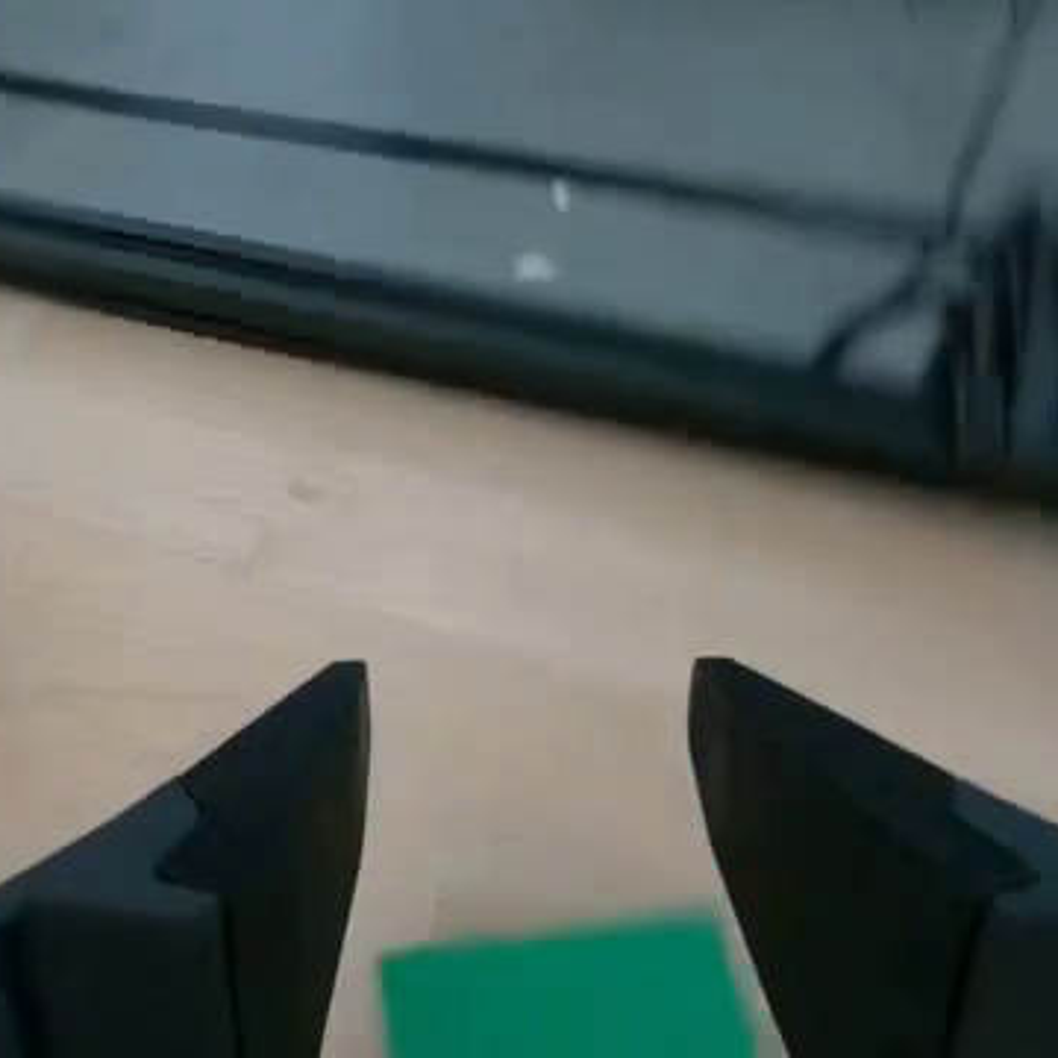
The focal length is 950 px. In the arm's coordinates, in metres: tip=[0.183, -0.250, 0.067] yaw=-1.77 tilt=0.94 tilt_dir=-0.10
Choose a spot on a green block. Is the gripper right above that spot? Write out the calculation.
Green block: pixel (562, 994)
Spot straight below the gripper: (540, 856)
Gap right in the image ~ 0.003 m
Gap up in the image ~ -0.023 m
Image right, in the arm's axes = (cos(yaw), sin(yaw)) = (cos(-1.77), sin(-1.77)) = (-0.198, -0.980)
Image up, in the arm's axes = (-sin(yaw), cos(yaw)) = (0.980, -0.198)
Move = gap right * image right + gap up * image up = 0.003 * (-0.198, -0.980) + (-0.023) * (0.980, -0.198) = (-0.023, 0.002) m
New position = tip + move = (0.183, -0.250) + (-0.023, 0.002) = (0.160, -0.248) m
Distance to move = sqrt((-0.023)**2 + 0.002**2) = 0.023 m
Lined up (within 0.02 m)? 0.023 >= 0.02, so no
